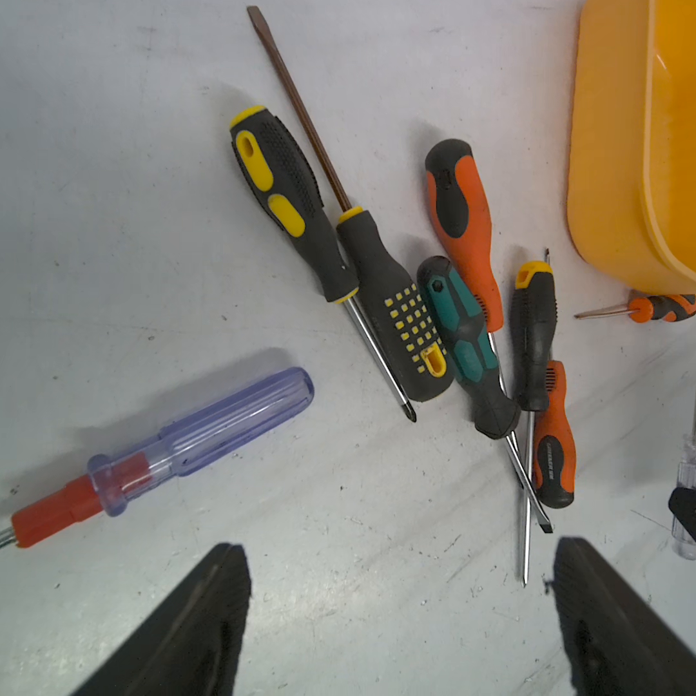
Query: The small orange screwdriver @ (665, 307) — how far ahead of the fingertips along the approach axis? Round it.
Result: roughly 25 centimeters
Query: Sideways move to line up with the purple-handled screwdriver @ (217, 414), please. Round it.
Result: left: 6 centimeters
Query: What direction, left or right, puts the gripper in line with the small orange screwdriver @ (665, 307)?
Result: right
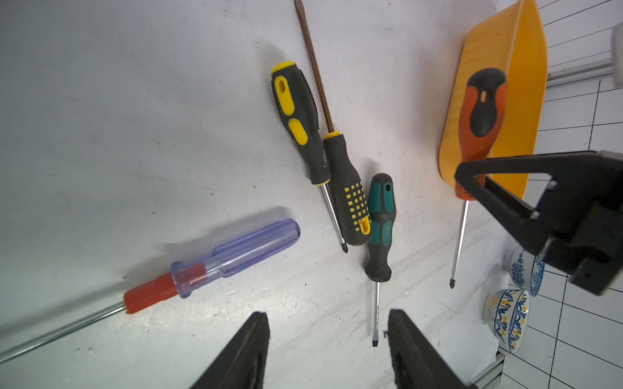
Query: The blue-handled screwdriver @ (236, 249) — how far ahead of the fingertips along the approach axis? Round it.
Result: roughly 5 centimeters
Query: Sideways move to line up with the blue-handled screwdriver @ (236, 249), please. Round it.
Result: left: 5 centimeters
